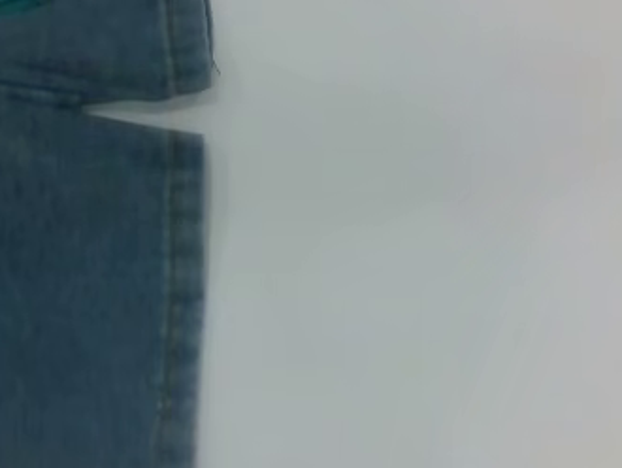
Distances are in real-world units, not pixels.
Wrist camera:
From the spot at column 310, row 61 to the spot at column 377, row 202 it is 3 in.
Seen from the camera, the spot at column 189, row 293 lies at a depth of 18 in.
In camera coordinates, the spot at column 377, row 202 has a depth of 19 in.
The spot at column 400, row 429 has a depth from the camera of 18 in.
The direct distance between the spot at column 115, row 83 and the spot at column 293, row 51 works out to 3 in.
